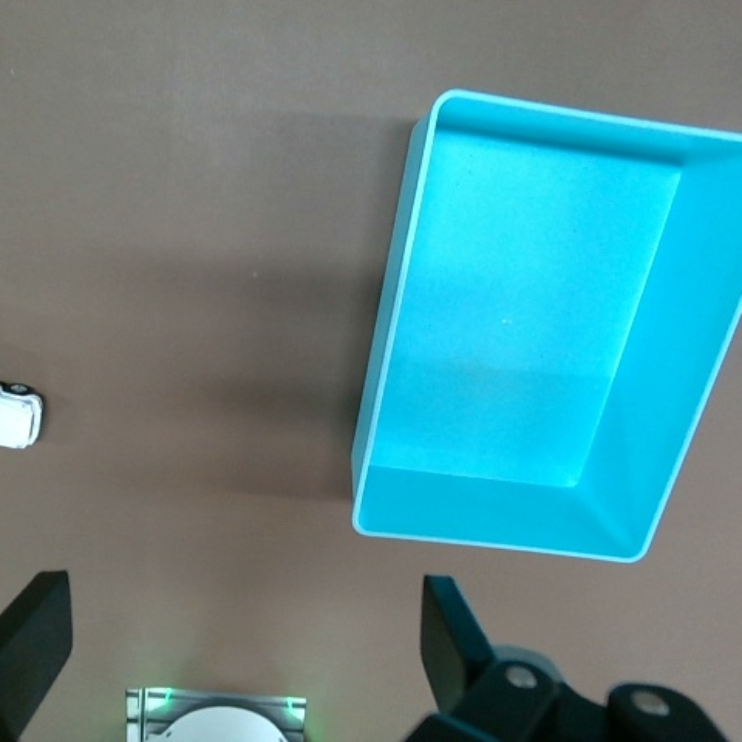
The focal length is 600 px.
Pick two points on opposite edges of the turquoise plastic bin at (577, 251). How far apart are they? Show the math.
True size ≈ 32.0 cm
Edges: (526, 549), (606, 114)
Size in the image = √((606 − 526)² + (549 − 114)²) = 442 px
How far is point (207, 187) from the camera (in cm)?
47.4
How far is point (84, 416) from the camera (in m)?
0.540
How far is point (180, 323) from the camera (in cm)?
51.1
